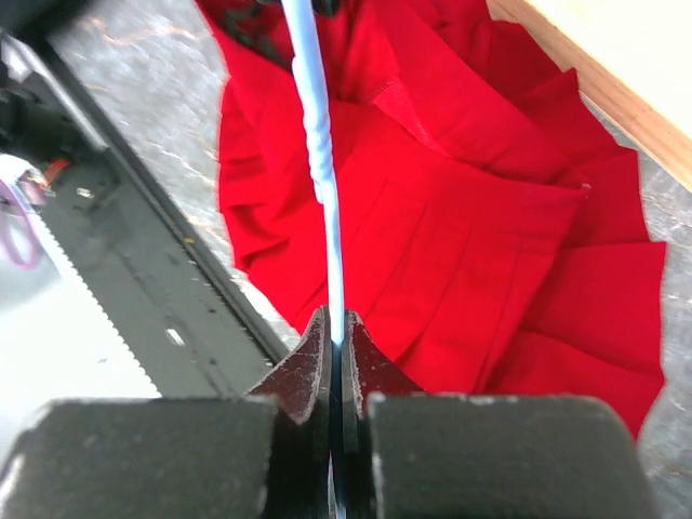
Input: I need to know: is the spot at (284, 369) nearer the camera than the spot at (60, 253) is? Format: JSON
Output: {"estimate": true}
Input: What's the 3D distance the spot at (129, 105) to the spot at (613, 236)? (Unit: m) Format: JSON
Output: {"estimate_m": 0.521}
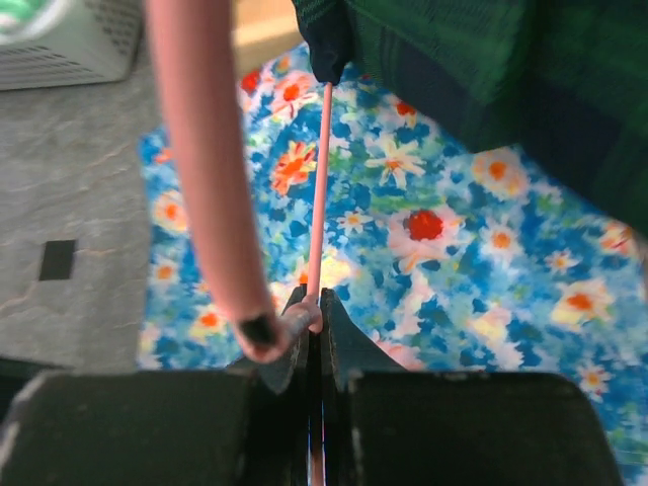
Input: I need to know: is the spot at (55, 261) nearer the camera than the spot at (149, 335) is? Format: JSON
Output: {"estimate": false}
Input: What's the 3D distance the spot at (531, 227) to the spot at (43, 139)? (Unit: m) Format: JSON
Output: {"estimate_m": 0.455}
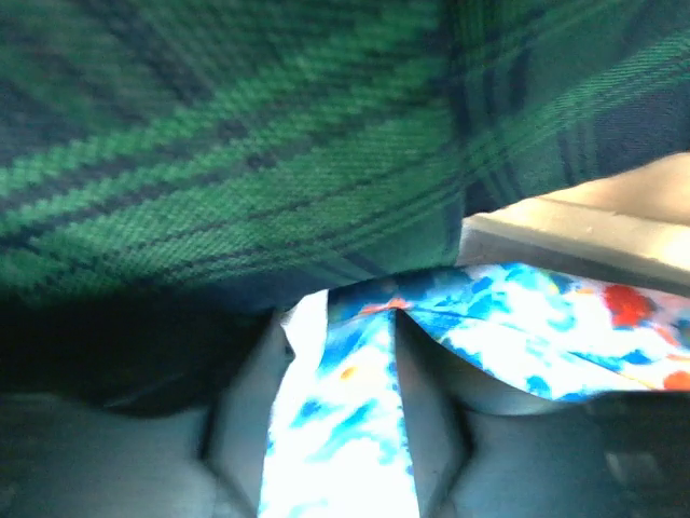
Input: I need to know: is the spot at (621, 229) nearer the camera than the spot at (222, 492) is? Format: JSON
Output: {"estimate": false}
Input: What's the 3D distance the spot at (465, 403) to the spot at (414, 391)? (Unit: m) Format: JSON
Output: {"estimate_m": 0.042}
